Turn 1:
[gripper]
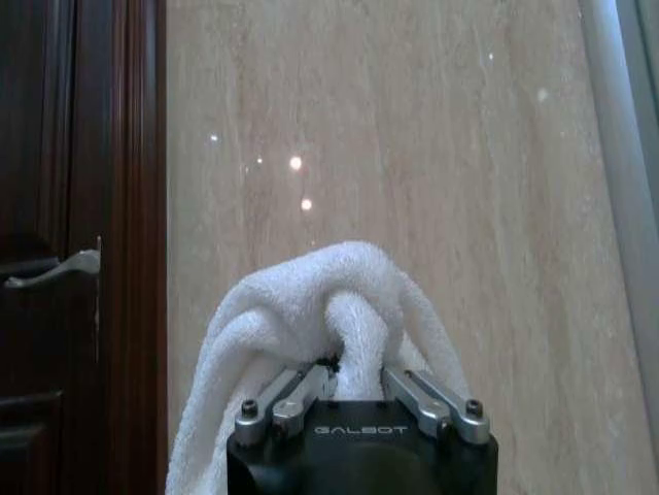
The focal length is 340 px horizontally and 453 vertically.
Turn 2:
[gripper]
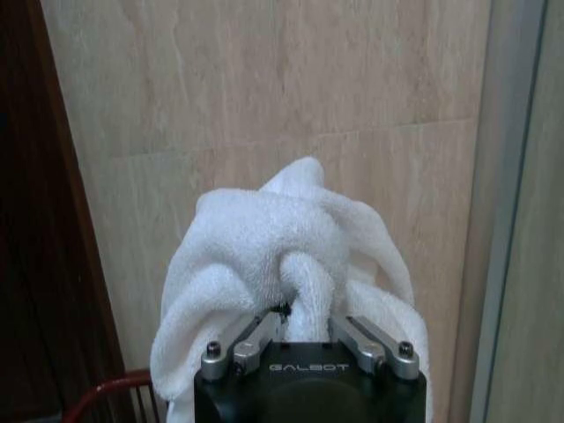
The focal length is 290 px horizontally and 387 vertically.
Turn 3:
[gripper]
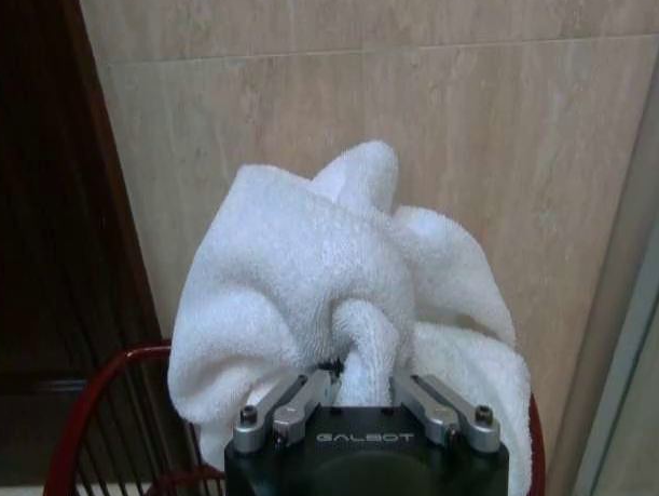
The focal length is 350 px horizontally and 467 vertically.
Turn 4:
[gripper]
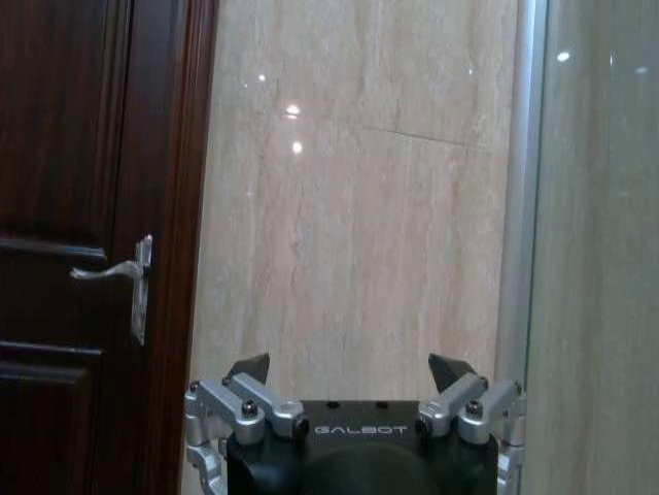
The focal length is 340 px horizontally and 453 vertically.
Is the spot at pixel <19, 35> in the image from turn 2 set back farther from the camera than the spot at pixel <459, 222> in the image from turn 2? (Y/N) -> N.
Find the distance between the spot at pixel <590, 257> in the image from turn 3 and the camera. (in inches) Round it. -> From the lens, the spot at pixel <590, 257> in the image from turn 3 is about 14 in away.
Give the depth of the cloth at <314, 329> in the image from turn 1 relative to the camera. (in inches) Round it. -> The z-distance from the camera to the cloth at <314, 329> in the image from turn 1 is 7 in.
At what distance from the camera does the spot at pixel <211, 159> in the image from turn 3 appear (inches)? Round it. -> The camera sees the spot at pixel <211, 159> in the image from turn 3 at a depth of 13 in.
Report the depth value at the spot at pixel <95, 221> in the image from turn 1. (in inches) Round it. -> The estimated depth of the spot at pixel <95, 221> in the image from turn 1 from the camera is 18 in.
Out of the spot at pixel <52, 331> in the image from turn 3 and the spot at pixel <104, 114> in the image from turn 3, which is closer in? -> Depth-wise, of the spot at pixel <52, 331> in the image from turn 3 and the spot at pixel <104, 114> in the image from turn 3, the nearer is the spot at pixel <104, 114> in the image from turn 3.
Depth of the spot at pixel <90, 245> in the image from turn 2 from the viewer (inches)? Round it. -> The distance between the lens and the spot at pixel <90, 245> in the image from turn 2 is 14 in.
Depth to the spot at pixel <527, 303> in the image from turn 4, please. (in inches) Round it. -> Measured from the camera, the spot at pixel <527, 303> in the image from turn 4 is 21 in away.
